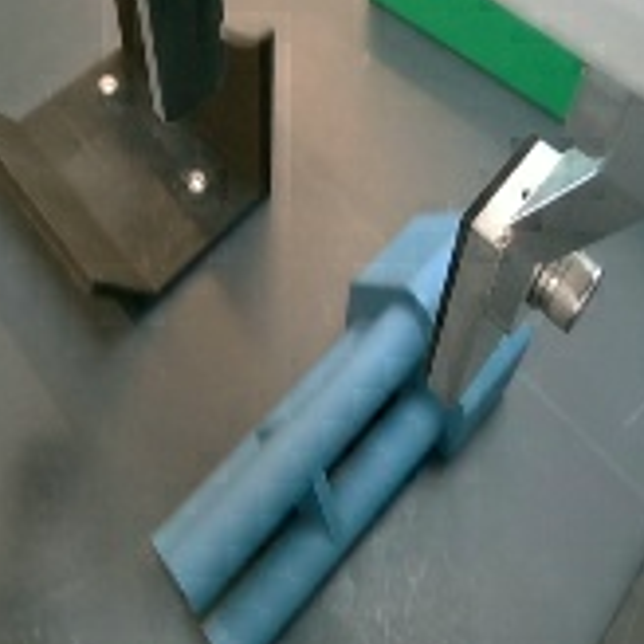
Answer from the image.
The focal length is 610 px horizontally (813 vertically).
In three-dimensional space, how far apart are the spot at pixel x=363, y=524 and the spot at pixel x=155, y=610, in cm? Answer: around 8.2 centimeters
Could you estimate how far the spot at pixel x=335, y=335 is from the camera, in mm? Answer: around 285 millimeters
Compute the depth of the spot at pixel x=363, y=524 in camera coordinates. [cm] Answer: around 23.2 centimeters
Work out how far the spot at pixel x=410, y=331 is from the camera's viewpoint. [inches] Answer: around 8.9 inches
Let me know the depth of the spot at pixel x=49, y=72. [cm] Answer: around 34.7 centimeters
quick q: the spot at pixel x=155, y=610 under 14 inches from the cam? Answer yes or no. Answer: yes
